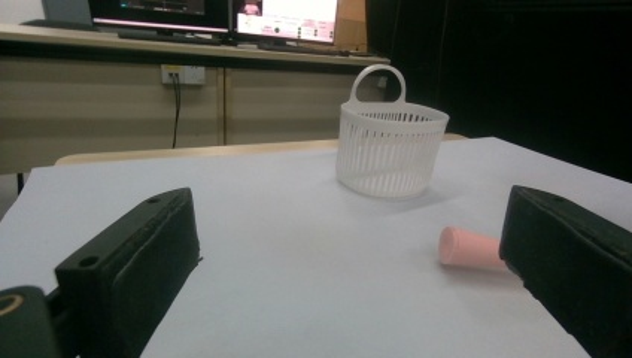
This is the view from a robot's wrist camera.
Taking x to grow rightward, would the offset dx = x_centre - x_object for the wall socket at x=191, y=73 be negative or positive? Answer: positive
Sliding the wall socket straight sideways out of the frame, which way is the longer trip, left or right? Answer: right
